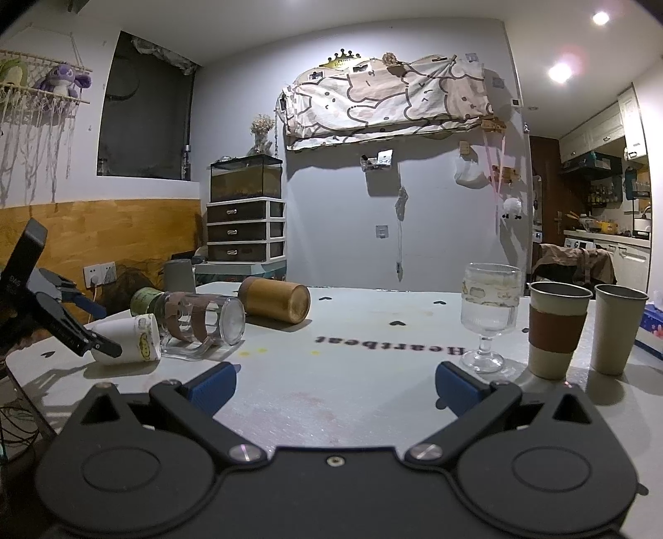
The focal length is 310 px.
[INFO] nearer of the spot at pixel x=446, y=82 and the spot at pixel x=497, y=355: the spot at pixel x=497, y=355
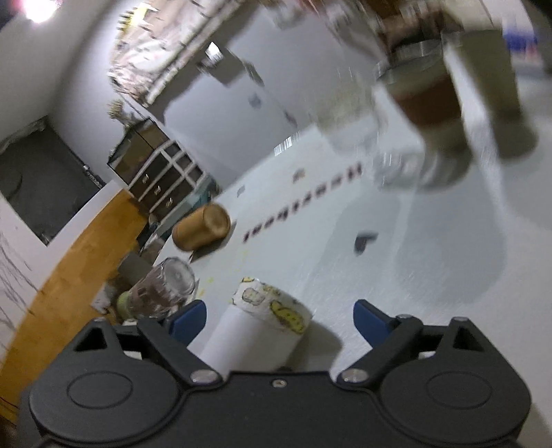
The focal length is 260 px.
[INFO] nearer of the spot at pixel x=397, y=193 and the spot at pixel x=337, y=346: the spot at pixel x=337, y=346
